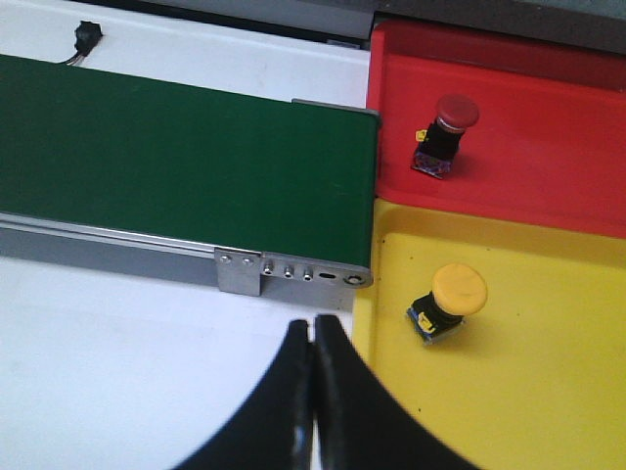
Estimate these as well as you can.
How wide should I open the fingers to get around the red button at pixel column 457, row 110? 3.6cm
